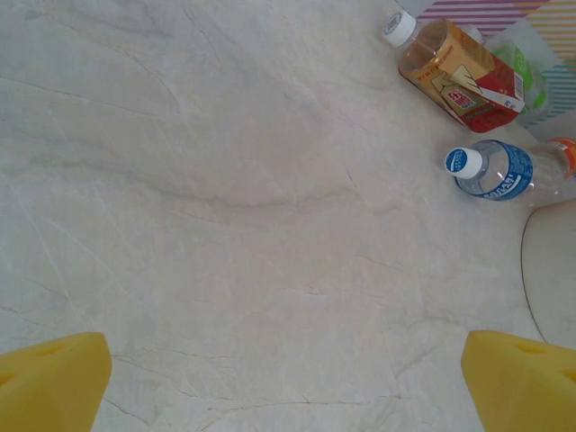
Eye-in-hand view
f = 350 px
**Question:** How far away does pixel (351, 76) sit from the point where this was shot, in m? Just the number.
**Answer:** 0.36

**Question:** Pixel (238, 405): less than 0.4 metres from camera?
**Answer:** Yes.

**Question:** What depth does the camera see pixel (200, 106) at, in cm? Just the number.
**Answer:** 27

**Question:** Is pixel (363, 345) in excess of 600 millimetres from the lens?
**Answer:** No.

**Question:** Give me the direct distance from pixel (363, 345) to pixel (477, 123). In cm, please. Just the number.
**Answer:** 30

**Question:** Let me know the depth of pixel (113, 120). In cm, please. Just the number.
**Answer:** 23

